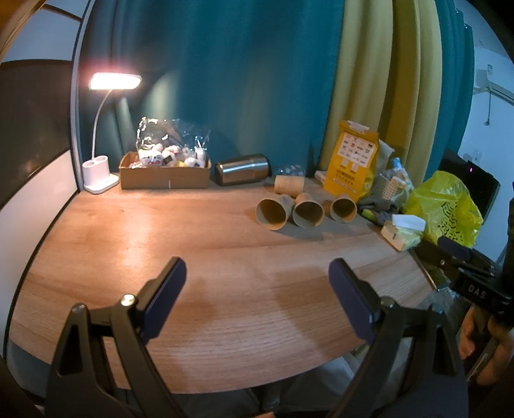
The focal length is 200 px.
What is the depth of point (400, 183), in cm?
50.1
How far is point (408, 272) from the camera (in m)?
0.357
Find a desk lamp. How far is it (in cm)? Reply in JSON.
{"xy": [99, 179], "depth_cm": 42.6}
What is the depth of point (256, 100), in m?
0.546
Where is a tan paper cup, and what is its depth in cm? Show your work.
Position in the image: (307, 212)
Edges: (295, 224), (316, 201)
Apparent size = sqrt((316 - 295)^2 + (224 - 201)^2) = 31 px
Real size ≈ 7.5 cm
Depth = focal length * real size / apparent size = 200 * 7.5 / 31 = 48.4 cm
